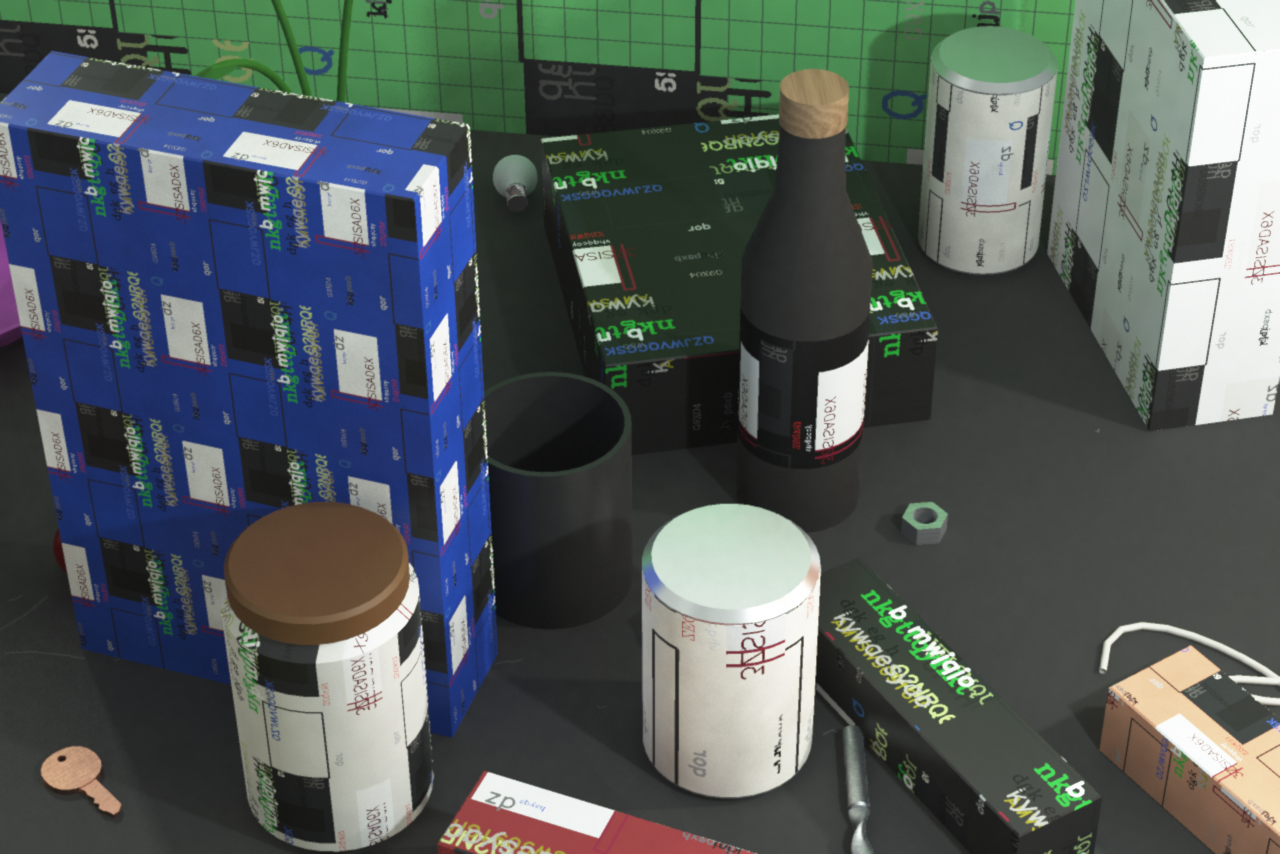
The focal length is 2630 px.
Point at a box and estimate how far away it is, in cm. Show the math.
Position in the image: (945, 725)
Edges: (896, 774), (987, 683)
Size in the image = √((987 - 896)² + (774 - 683)²) = 129 px
Physical size ≈ 5.6 cm
Distance from the camera = focal length · physical size / size in the image = 2630 · 5.6 / 129 = 114.2 cm
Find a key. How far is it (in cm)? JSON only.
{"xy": [79, 777], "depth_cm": 113.9}
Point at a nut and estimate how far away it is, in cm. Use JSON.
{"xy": [930, 525], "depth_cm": 125.5}
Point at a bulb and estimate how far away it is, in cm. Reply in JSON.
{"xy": [515, 180], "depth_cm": 147.3}
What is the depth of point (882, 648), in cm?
114.9
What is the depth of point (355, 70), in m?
1.551
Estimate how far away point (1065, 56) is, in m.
1.474
